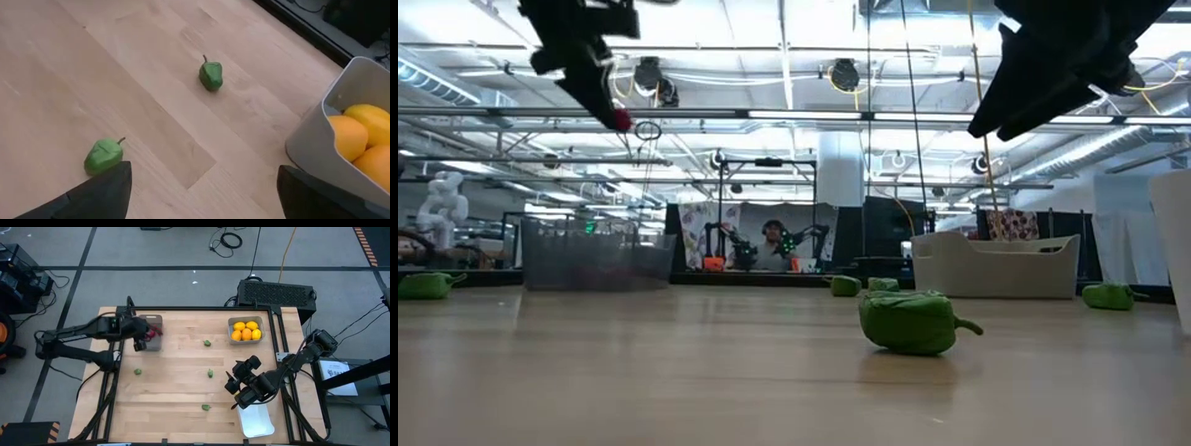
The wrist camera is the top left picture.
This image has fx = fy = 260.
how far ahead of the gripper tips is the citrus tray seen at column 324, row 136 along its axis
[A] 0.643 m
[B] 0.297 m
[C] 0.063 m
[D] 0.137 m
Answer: [D] 0.137 m
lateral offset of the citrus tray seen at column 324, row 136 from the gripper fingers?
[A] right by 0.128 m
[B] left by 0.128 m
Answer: [A] right by 0.128 m
